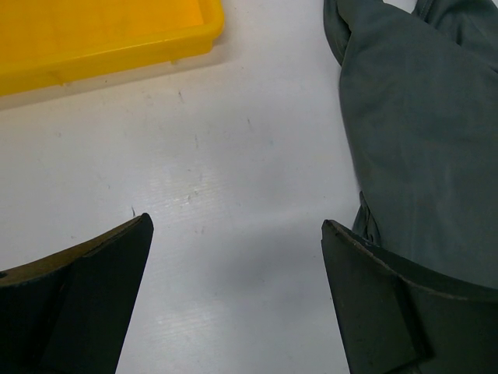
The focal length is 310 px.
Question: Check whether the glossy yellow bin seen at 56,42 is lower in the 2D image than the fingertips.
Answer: no

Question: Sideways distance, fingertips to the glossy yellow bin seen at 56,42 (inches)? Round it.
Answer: 9 inches to the left

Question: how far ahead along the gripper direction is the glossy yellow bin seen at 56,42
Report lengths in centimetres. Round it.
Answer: 27 centimetres

